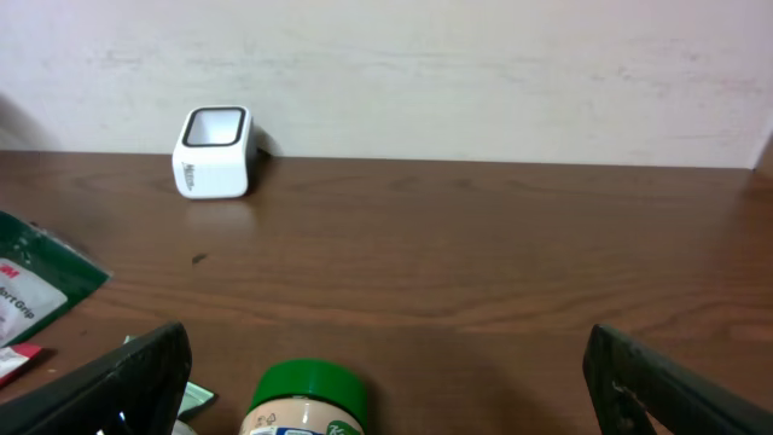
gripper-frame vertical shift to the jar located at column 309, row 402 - down 9.4cm
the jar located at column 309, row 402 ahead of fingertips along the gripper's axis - 6.6cm
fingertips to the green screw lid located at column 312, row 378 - left 3.7cm, down 9.2cm, forward 7.9cm
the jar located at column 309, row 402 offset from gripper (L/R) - left 3.7cm
